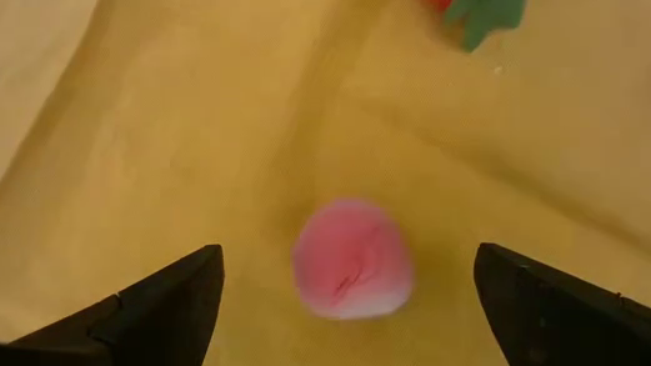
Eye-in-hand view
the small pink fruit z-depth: 4 in
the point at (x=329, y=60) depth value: 5 in
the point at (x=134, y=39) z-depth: 5 in
